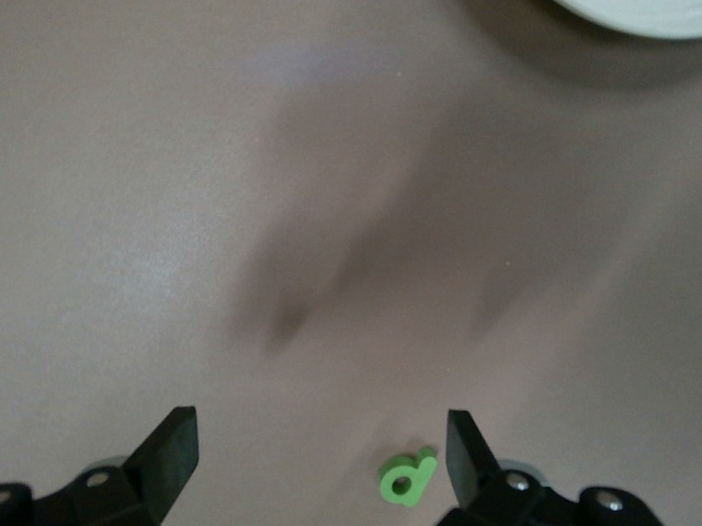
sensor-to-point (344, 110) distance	183mm
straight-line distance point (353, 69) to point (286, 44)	29mm
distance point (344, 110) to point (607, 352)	182mm
